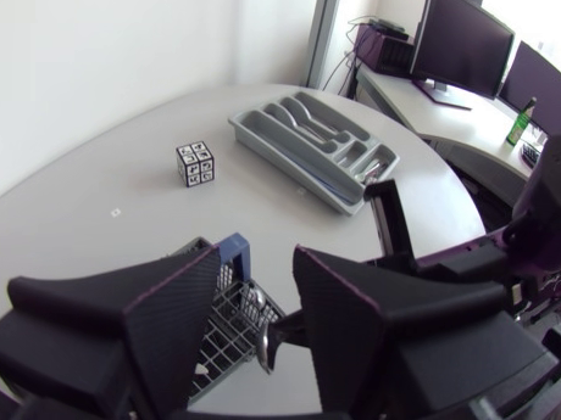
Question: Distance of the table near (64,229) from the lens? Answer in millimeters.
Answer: ~437 mm

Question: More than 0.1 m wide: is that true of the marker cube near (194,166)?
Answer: Nope

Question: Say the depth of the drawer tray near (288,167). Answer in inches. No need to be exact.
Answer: ~22 in

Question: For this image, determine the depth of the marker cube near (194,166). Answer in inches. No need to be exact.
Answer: ~21 in

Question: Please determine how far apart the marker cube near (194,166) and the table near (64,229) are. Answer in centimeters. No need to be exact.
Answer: ~30 cm

